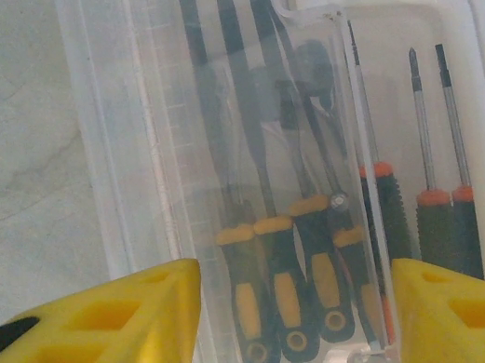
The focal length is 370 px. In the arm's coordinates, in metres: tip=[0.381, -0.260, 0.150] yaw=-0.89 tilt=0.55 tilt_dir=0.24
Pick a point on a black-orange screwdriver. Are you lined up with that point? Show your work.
Black-orange screwdriver: pixel (464, 193)
Where the gripper would land: (237, 209)
Error right in the picture ≈ 0.155 m
Error up in the picture ≈ 0.003 m
Picture right, in the arm's axes = (cos(yaw), sin(yaw)) = (cos(-0.89), sin(-0.89)) = (0.629, -0.777)
Picture up, in the arm's axes = (-sin(yaw), cos(yaw)) = (0.777, 0.629)
Move = error right × picture right + error up × picture up = 0.155 × (0.629, -0.777) + 0.003 × (0.777, 0.629) = (0.100, -0.119) m
Goal = tip + move = (0.381, -0.260) + (0.100, -0.119) = (0.481, -0.379) m
Distance to move = √(0.100² + (-0.119)²) = 0.155 m
Lined up (within 0.02 m)? 0.155 ≥ 0.02, so no
